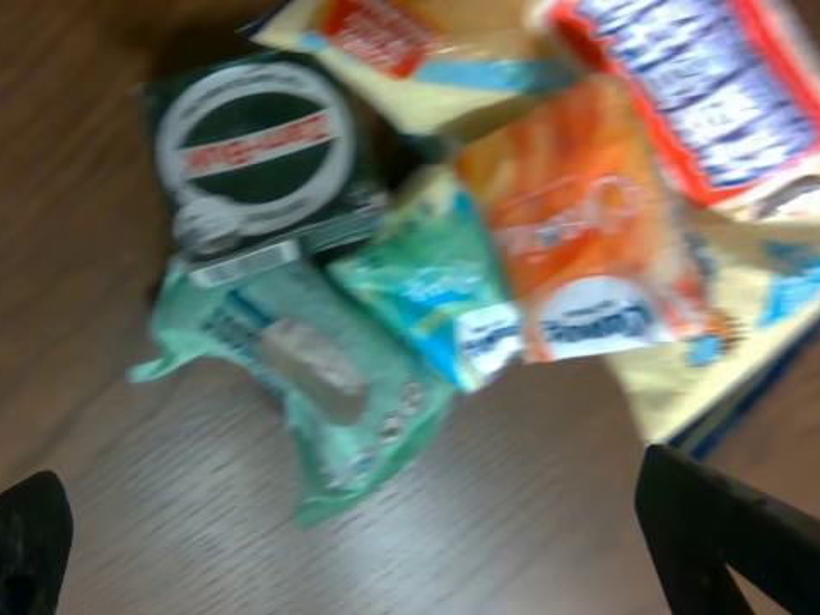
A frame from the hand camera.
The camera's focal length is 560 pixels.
Relative to the gripper, the green packet at 272,322 is on the left.
In the wrist camera view, aligning the jaws with the snack bag at 557,173 takes a move of 0.062 metres right and 0.040 metres up.
Along the gripper's pointing direction, the snack packet at 262,147 lies ahead of the fingertips by 0.097 metres.
The snack bag at 557,173 appears at a camera distance of 0.156 metres.
For the fingers to line up with the snack packet at 262,147, the hand should shift 0.023 metres left.
In the end effector frame, the vertical misalignment between the approach axis and the snack packet at 262,147 is 0.045 metres up.
